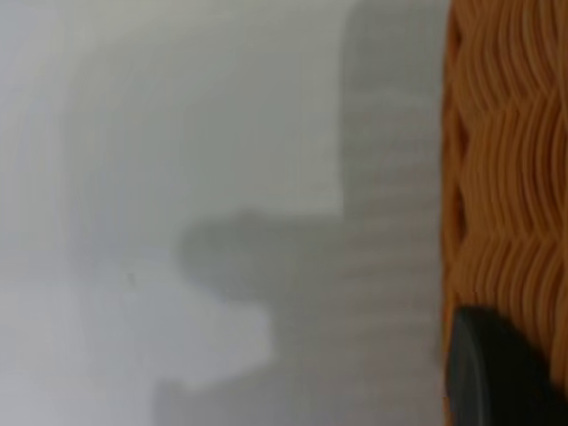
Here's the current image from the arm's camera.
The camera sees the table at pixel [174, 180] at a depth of 0.236 m.
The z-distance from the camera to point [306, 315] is 0.226 m.
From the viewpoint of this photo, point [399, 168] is 0.240 m away.
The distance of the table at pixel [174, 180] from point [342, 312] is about 0.087 m.
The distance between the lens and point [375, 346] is 0.225 m.
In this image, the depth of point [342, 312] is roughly 0.227 m.
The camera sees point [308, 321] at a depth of 0.226 m.
